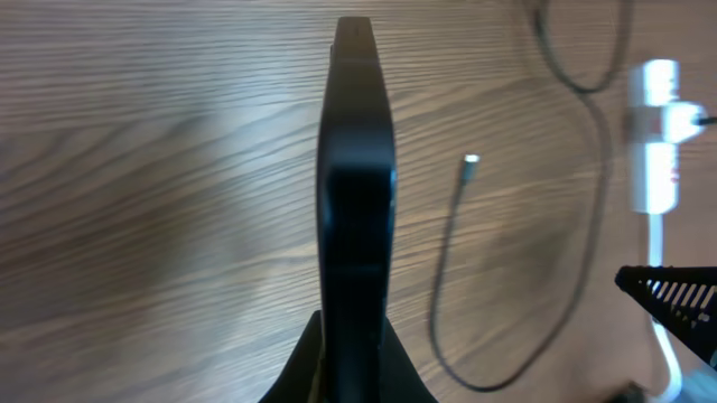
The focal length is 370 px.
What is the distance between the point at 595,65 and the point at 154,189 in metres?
0.508

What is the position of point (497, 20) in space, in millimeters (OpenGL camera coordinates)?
(145, 190, -379)

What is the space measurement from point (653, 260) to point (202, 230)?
2.101ft

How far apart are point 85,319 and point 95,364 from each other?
0.116 feet

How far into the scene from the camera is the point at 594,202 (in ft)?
1.578

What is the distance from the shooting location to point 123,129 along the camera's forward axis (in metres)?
0.254

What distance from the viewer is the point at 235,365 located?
30.8cm

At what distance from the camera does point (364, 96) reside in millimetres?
60

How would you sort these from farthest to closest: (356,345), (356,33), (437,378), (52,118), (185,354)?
(437,378) > (185,354) > (52,118) > (356,33) > (356,345)

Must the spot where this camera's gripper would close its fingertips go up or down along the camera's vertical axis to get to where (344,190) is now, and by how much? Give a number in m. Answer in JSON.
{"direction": "up", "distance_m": 0.035}

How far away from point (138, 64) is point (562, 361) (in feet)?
1.927

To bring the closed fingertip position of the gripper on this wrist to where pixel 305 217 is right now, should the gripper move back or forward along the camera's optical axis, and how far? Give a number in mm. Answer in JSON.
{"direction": "forward", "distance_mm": 222}

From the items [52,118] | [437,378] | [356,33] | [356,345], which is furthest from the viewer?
[437,378]

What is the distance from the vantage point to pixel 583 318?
1.648ft

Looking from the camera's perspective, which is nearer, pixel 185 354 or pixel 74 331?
pixel 74 331

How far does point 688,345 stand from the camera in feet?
0.762

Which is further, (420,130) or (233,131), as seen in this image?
(420,130)

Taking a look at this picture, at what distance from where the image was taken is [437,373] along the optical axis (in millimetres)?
403

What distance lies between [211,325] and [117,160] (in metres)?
0.145

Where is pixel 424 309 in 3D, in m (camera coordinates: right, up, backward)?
(0.068, -0.113, -0.384)

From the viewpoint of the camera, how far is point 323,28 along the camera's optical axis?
0.997ft

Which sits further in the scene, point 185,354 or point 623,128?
point 623,128

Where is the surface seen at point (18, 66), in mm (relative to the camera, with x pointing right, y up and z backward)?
(-215, 85, -227)

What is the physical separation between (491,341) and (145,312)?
366 mm

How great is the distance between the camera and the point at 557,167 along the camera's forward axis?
44.3 cm

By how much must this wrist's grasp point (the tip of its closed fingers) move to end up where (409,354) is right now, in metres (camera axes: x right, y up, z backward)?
(0.053, -0.127, -0.288)

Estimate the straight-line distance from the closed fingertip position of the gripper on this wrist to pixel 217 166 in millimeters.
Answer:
226
